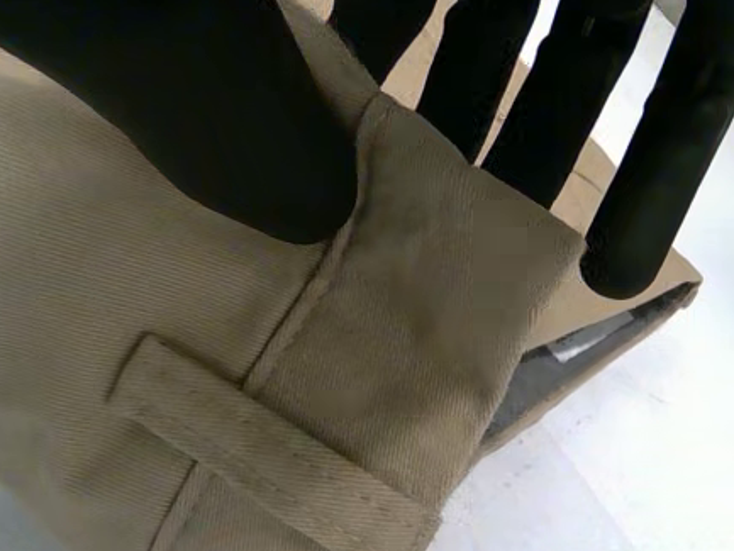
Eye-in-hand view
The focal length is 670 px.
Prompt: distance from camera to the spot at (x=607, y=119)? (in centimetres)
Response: 42.0 centimetres

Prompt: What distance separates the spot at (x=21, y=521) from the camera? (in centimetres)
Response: 15.4 centimetres

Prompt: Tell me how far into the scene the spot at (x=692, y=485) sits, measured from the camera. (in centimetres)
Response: 25.5 centimetres

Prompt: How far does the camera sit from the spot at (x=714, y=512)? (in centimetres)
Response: 25.1 centimetres

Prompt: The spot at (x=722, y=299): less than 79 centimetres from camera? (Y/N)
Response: Y

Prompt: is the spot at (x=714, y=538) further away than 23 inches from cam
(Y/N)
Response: N

